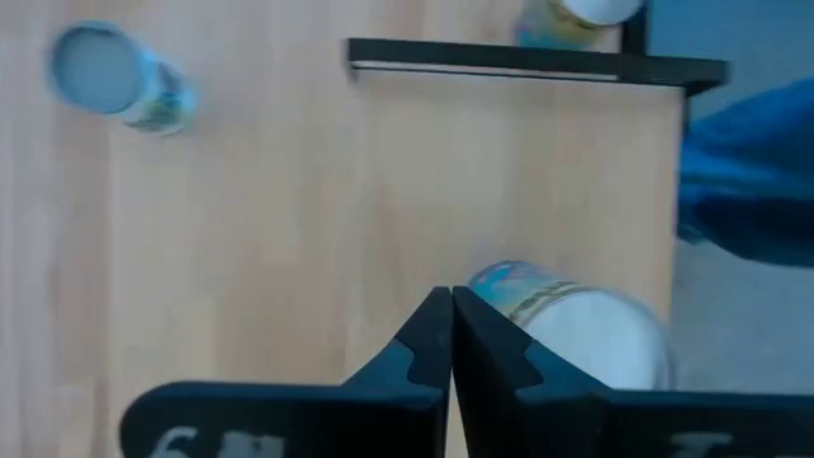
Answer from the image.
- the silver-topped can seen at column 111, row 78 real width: 0.055m
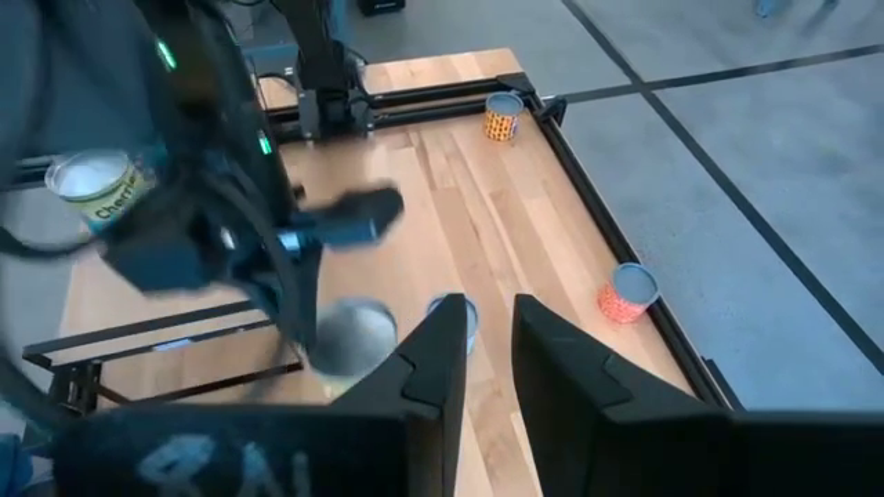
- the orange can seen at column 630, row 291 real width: 0.057m
